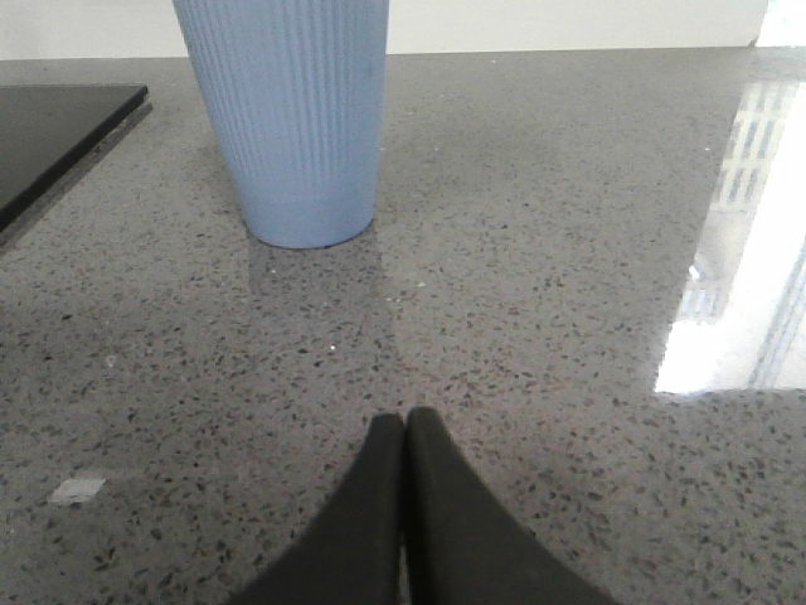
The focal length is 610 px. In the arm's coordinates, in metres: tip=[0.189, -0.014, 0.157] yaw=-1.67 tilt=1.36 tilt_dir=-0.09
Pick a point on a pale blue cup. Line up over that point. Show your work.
Pale blue cup: at (296, 114)
Spot straight below the gripper: (417, 581)
Error right in the picture ~ -0.036 m
Error up in the picture ~ 0.127 m
Picture right, in the arm's axes = (cos(yaw), sin(yaw)) = (cos(-1.67), sin(-1.67)) = (-0.099, -0.995)
Picture up, in the arm's axes = (-sin(yaw), cos(yaw)) = (0.995, -0.099)
Move = error right * picture right + error up * picture up = -0.036 * (-0.099, -0.995) + 0.127 * (0.995, -0.099) = (0.130, 0.023) m
Target = tip + move = (0.189, -0.014) + (0.130, 0.023) = (0.319, 0.009) m
Length of the move = sqrt(0.130**2 + 0.023**2) = 0.132 m
Lined up to begin with (within 0.02 m)? 0.132 >= 0.02, so no
